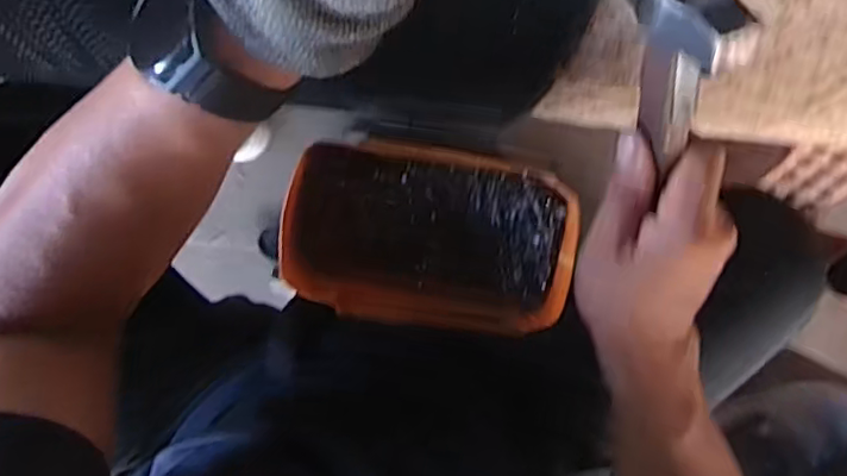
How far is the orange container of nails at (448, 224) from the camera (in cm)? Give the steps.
Edge pixels: (281, 215), (575, 258)
Physical span: about 22.4 cm
Apparent span = sqrt((575 - 281)^2 + (258 - 215)^2) = 297 px
Focal length: about 710 px
Distance from the camera = focal length * physical span / apparent span = 710 * 22.4 / 297 = 53.5 cm
